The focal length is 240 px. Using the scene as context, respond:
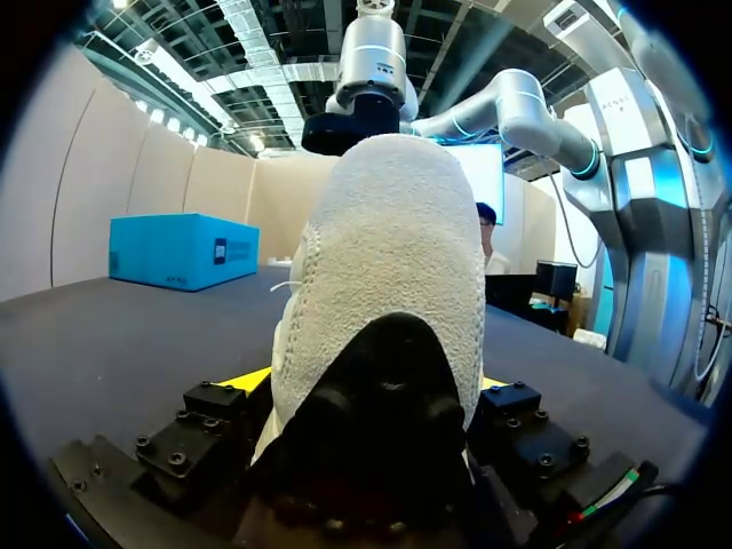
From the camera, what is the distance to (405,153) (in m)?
0.08

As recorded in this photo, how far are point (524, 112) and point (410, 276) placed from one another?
515 mm

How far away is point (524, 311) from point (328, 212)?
3.614 ft

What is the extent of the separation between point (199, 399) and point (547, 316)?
2430 mm

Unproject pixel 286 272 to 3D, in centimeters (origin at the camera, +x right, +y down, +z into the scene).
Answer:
(-26.5, -2.4, 79.7)

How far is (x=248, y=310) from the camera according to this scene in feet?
1.01

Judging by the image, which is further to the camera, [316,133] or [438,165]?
[316,133]

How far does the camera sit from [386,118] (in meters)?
0.24

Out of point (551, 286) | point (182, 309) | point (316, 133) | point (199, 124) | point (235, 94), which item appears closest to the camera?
point (316, 133)

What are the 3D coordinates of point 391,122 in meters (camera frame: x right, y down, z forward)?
(0.033, -0.190, 0.248)

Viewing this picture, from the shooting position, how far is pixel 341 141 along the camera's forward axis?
0.817 ft

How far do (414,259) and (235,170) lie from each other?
2.80m

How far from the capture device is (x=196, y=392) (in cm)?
6.1

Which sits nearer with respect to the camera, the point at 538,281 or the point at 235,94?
the point at 538,281

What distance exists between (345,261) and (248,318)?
249 mm

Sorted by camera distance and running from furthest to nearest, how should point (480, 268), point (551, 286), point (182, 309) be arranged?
point (551, 286) → point (182, 309) → point (480, 268)

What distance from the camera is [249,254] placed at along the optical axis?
63.5 cm

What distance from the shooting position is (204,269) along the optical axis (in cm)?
38.8

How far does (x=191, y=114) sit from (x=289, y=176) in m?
4.27

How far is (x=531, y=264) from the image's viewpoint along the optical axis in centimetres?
223.1

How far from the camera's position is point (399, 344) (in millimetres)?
64

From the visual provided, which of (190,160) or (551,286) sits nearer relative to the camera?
(190,160)

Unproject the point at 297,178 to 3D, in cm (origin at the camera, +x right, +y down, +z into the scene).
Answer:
(-68.6, -104.5, 229.1)
